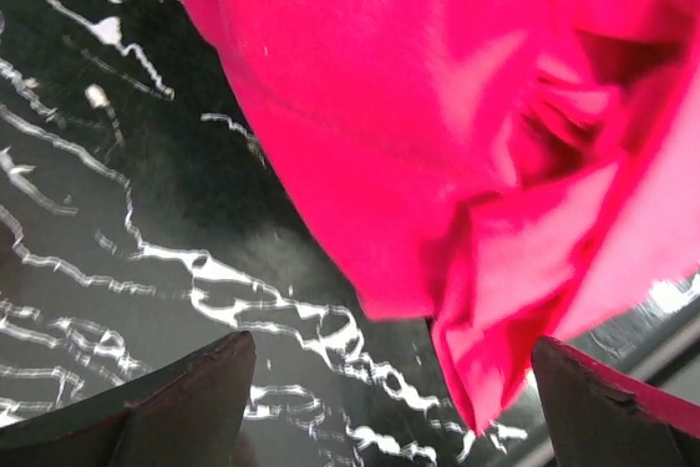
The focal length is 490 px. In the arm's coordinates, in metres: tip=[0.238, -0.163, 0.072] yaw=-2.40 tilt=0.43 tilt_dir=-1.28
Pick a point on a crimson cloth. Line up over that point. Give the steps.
Crimson cloth: pixel (507, 153)
Spot straight below the gripper: (374, 286)
Error right in the picture ≈ 0.031 m
Error up in the picture ≈ 0.057 m
Picture right, in the arm's axes = (cos(yaw), sin(yaw)) = (cos(-2.40), sin(-2.40)) = (-0.737, -0.675)
Picture up, in the arm's axes = (-sin(yaw), cos(yaw)) = (0.675, -0.737)
Move = error right × picture right + error up × picture up = 0.031 × (-0.737, -0.675) + 0.057 × (0.675, -0.737) = (0.016, -0.063) m
New position = tip + move = (0.238, -0.163) + (0.016, -0.063) = (0.254, -0.226) m
Distance to move = √(0.016² + (-0.063)²) = 0.065 m
Lined up before moving (within 0.02 m)? 0.065 ≥ 0.02, so no
